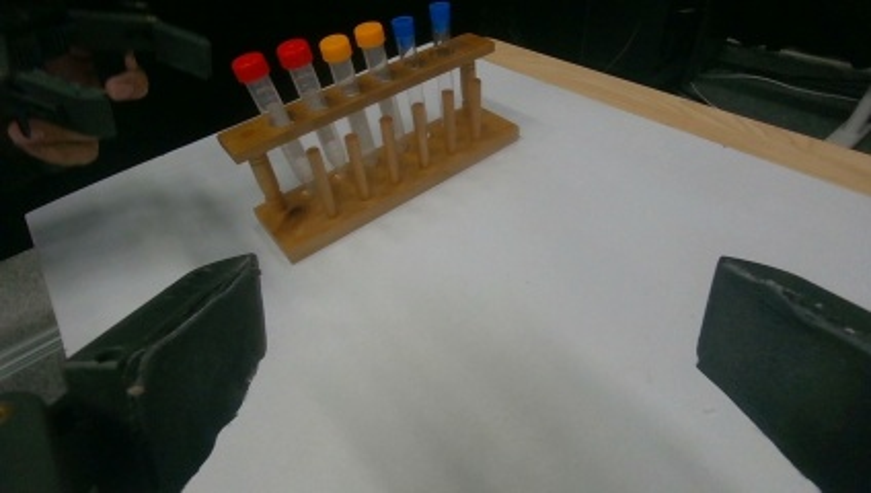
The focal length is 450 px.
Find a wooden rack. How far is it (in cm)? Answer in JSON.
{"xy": [309, 214], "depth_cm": 35.1}
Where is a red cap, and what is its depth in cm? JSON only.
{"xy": [294, 50], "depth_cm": 29.1}
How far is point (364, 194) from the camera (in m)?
0.354
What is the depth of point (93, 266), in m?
0.354
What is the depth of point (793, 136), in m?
0.424
